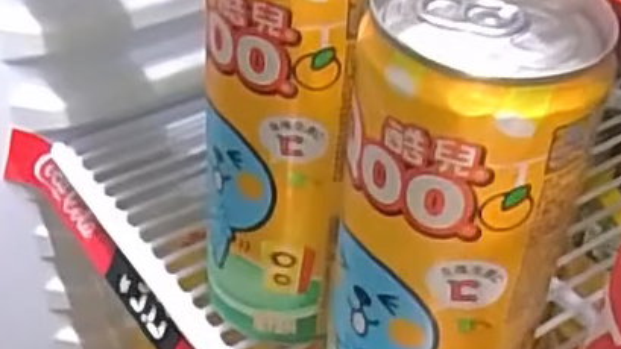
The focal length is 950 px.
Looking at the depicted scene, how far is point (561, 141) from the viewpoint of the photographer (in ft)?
0.65

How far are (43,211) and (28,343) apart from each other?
0.09 m

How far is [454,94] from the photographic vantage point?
191 millimetres

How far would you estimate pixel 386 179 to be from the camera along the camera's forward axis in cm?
21.3

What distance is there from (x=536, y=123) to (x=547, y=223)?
0.03 metres

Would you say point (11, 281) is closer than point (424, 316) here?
No

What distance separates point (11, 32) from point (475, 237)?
22.0 cm

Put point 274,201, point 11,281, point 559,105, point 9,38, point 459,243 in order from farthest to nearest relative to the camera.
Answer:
point 11,281 → point 9,38 → point 274,201 → point 459,243 → point 559,105

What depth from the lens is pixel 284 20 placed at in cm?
23.6

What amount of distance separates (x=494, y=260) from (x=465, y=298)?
0.044 ft

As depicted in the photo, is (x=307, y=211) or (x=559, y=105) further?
(x=307, y=211)

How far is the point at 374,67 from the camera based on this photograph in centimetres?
20.3

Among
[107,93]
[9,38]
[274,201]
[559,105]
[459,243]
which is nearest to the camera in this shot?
[559,105]

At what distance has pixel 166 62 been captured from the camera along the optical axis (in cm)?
40.7

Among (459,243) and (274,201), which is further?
(274,201)

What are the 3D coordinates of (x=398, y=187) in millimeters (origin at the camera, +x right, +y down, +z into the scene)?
(20, 3, 212)

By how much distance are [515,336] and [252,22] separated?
0.10 m

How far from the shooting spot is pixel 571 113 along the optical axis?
195 mm

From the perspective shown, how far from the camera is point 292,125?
257 millimetres

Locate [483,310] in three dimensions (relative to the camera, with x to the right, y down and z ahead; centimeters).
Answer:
(4.1, 3.2, 22.8)

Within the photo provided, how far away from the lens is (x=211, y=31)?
0.26 m

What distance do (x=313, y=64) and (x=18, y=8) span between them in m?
0.16

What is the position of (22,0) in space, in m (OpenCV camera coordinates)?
(-0.107, -0.064, 0.353)
